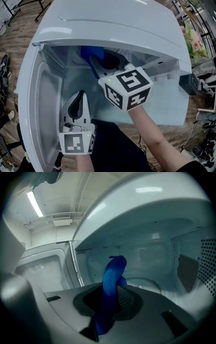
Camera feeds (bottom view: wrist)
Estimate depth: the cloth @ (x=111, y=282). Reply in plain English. About 9cm from the camera.
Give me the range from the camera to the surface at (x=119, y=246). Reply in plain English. The depth is 31cm.
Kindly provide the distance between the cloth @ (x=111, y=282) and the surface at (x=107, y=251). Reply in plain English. ~17cm
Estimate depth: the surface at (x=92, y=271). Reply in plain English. Depth: 20cm.
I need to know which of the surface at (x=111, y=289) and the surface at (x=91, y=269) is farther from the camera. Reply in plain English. Farther: the surface at (x=91, y=269)
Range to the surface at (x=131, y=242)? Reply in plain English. Depth: 25cm.
